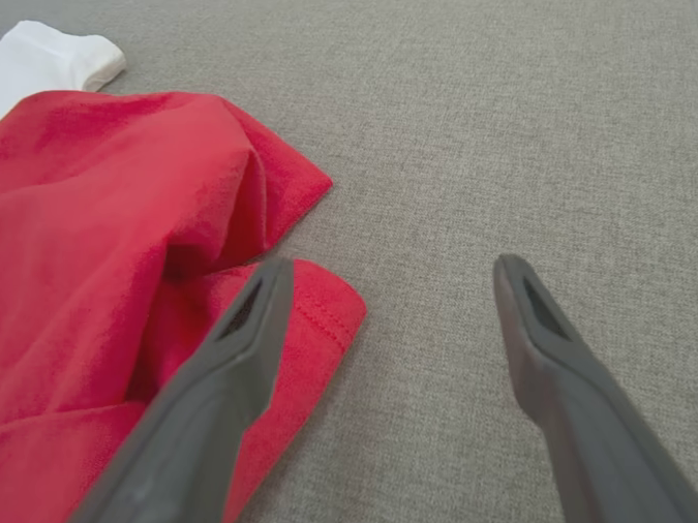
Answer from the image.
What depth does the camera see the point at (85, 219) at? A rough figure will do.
174 mm

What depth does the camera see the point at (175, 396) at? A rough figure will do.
75 mm

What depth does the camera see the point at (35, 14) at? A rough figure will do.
381 mm

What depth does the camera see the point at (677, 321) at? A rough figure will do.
153 mm

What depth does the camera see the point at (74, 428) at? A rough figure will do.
132 mm

